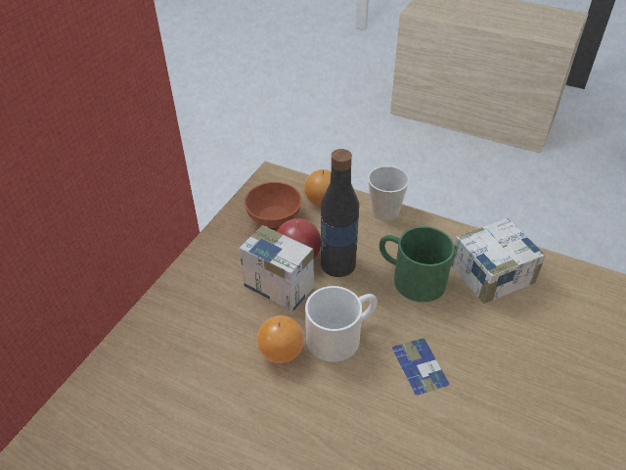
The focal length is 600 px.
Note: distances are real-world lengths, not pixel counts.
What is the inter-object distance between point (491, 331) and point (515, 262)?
113mm

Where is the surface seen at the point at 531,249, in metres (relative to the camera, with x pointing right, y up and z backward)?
(0.346, -0.022, -0.956)

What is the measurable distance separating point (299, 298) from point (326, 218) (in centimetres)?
13.5

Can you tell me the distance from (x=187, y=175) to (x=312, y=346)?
0.66 m

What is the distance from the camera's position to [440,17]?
8.184 feet

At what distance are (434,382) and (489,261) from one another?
0.688ft

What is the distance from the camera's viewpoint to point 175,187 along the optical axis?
1.37 meters

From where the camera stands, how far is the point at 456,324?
936mm

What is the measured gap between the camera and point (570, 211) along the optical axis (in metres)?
2.38

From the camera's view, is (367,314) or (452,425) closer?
(452,425)

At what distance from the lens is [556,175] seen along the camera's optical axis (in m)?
2.54

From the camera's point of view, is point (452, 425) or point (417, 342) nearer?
point (452, 425)

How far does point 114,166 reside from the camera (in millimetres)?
1160

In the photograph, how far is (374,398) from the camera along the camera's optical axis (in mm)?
847

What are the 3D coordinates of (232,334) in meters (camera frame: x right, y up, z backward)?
(-0.124, -0.153, -0.927)

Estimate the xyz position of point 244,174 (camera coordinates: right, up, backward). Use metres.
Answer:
(-0.294, 0.256, -2.568)

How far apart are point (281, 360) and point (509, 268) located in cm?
37.5

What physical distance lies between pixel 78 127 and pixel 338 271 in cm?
51.3

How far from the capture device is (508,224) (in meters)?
1.00

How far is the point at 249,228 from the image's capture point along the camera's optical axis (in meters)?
1.09

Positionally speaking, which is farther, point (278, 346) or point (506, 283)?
point (506, 283)
